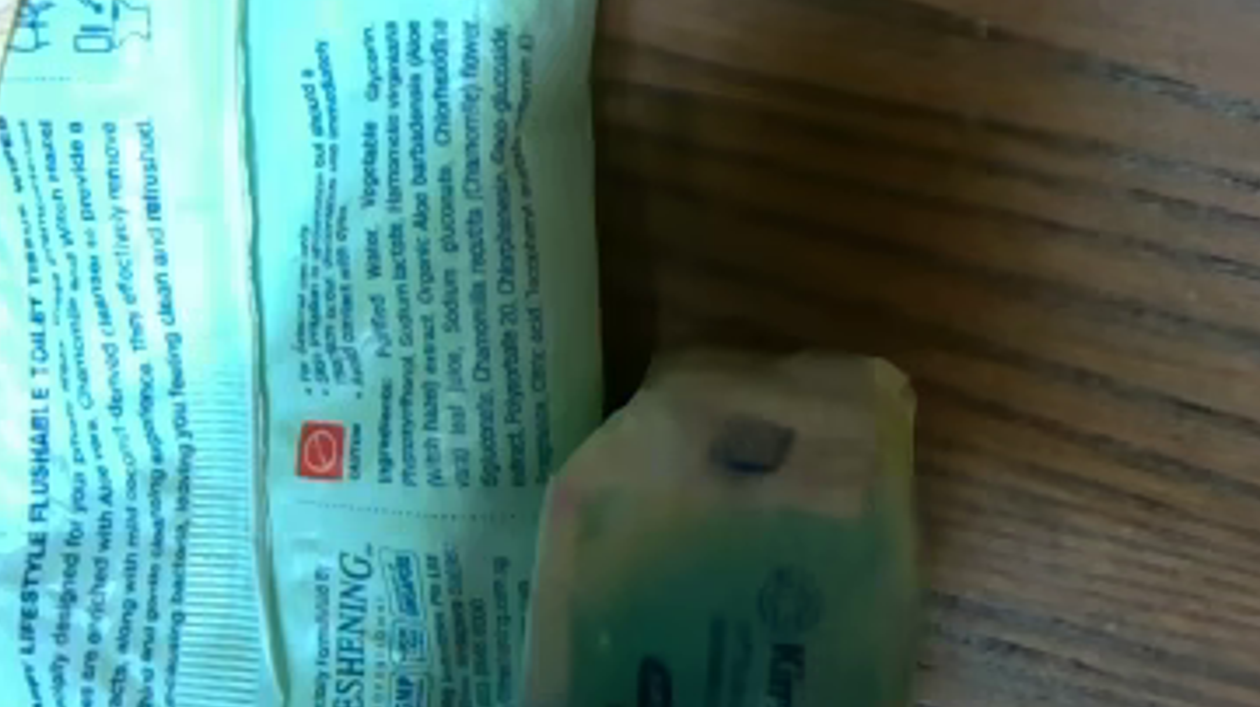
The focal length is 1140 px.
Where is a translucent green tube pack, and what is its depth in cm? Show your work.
Pixel: (712, 628)
Endpoints: (526, 673), (910, 691)
Apparent size = √((910 - 526)² + (691 - 673)²) = 384 px
Real size ≈ 2.7 cm
Distance from the camera = focal length × real size / apparent size = 1140 × 2.7 / 384 = 8.0 cm
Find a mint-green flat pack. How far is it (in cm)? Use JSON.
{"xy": [313, 274], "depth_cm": 10.4}
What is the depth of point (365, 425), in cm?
10.5
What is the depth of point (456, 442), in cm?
10.3
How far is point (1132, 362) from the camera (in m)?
0.12
